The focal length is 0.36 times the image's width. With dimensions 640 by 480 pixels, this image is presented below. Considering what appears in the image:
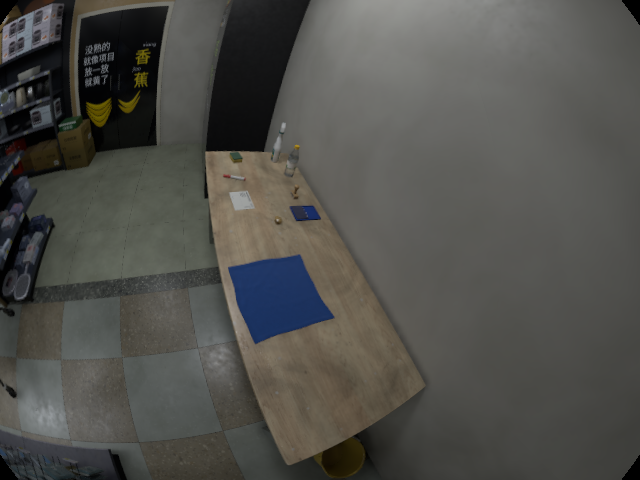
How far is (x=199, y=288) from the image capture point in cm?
162.3

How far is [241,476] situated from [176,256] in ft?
5.722

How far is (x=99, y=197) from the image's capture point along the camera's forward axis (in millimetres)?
1741

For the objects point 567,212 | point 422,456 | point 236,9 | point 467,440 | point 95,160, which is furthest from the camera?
point 95,160

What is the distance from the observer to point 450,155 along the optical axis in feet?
2.060

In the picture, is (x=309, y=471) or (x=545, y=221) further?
(x=309, y=471)

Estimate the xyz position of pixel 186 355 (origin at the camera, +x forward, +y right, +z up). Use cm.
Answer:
(125.2, -90.0, -77.9)

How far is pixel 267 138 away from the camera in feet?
6.805

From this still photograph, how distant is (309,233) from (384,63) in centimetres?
88.1

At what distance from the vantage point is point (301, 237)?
3.636ft

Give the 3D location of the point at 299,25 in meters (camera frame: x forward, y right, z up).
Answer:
(1.311, -0.167, 1.743)

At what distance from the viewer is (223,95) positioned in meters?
1.568

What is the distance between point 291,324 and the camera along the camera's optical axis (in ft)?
2.589

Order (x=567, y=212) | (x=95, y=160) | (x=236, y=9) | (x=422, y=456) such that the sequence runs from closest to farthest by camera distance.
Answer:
(x=567, y=212), (x=422, y=456), (x=236, y=9), (x=95, y=160)

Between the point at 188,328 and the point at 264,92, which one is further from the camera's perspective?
the point at 264,92

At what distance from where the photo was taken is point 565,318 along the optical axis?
1.100 ft

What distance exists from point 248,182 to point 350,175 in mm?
590

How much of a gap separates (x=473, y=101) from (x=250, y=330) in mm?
1034

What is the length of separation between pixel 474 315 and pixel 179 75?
366.4cm

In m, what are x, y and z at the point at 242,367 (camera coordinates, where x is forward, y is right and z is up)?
(1.347, -0.524, -0.862)

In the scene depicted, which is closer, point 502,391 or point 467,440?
point 502,391

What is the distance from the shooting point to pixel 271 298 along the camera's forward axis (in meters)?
0.834

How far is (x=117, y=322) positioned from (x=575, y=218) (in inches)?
92.62
